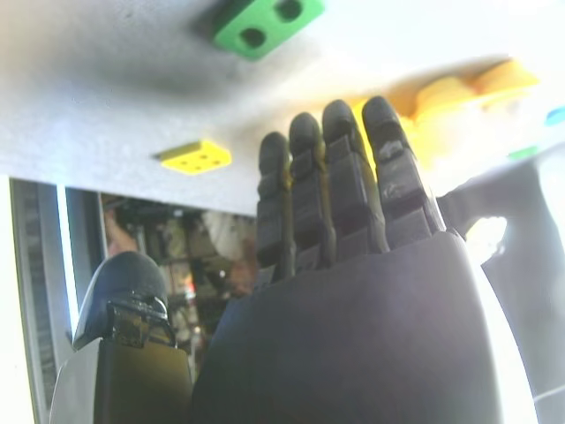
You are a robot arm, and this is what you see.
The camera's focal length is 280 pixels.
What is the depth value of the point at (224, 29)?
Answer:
10.9 centimetres
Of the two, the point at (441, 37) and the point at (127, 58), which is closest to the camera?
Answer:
the point at (127, 58)
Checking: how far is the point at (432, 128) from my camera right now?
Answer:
19.1 centimetres
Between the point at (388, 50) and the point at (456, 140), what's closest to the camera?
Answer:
the point at (388, 50)
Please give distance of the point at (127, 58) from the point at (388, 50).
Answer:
13.6 centimetres
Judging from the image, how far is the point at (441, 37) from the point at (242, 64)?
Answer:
11.4 centimetres
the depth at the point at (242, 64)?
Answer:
14.2 centimetres
